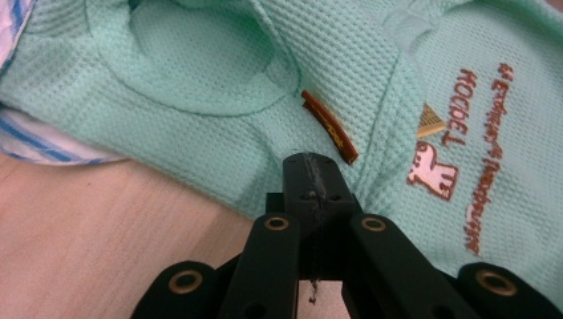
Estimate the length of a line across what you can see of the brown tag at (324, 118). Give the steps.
Real span ~ 3.0 cm
Opposite edges: (303, 90), (354, 158)
Apparent span = sqrt((354 - 303)**2 + (158 - 90)**2) = 85 px
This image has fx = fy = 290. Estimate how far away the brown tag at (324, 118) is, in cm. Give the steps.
Depth = focal length * real span / apparent span = 290 * 3.0 / 85 = 10.2 cm
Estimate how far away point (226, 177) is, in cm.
10.4
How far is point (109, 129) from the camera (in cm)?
11.2
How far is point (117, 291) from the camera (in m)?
0.099
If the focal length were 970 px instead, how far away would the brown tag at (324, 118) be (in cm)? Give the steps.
Depth = focal length * real span / apparent span = 970 * 3.0 / 85 = 34.2 cm
